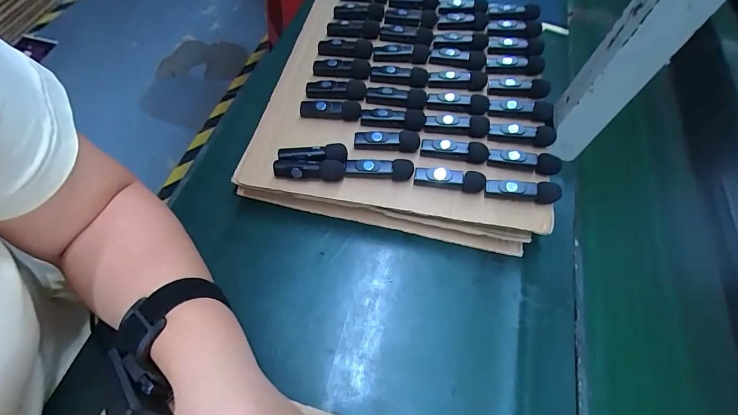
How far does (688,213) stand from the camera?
0.397 m

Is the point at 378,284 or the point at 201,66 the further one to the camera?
the point at 201,66

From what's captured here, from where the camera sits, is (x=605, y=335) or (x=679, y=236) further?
(x=679, y=236)

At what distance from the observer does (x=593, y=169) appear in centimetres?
39.2

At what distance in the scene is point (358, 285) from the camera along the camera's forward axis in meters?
0.337

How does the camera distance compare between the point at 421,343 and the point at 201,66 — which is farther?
the point at 201,66

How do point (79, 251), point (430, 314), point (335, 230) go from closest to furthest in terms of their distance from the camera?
point (79, 251)
point (430, 314)
point (335, 230)

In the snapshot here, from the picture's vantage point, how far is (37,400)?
0.265 metres

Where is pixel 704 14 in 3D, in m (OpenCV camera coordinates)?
(0.237, -0.137, 0.251)

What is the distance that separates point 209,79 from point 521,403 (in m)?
1.520

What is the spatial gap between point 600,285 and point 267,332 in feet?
1.077

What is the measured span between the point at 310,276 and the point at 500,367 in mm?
186

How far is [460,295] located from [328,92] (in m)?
0.249

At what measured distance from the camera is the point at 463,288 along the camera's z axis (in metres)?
0.337

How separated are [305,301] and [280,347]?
0.044 m

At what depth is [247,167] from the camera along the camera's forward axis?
35.1 centimetres

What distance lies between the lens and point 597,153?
393 mm

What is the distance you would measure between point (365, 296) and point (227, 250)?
13.8cm

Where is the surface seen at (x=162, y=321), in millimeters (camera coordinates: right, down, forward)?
(-134, 74, 232)

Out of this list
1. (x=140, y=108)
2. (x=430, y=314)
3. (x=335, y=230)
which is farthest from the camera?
(x=140, y=108)

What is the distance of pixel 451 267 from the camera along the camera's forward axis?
0.347 meters

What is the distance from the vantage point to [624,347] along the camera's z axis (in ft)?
1.099

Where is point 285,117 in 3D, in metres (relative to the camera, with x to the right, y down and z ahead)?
(-0.091, -0.098, 0.387)
